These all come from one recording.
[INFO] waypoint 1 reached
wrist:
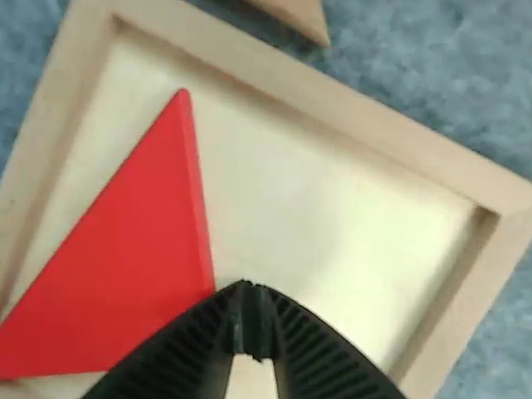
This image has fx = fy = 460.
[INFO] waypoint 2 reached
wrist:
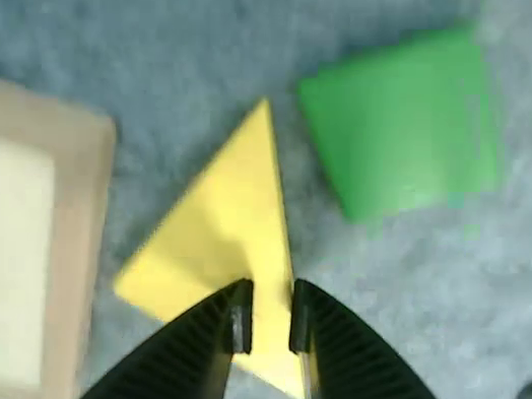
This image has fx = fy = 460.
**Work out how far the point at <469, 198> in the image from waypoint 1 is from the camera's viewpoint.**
10.9 cm

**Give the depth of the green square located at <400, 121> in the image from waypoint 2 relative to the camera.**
8.6 cm

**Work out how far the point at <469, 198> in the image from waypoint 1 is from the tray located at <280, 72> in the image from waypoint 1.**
5.4 cm

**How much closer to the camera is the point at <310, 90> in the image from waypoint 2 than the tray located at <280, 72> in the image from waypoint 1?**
2.1 cm

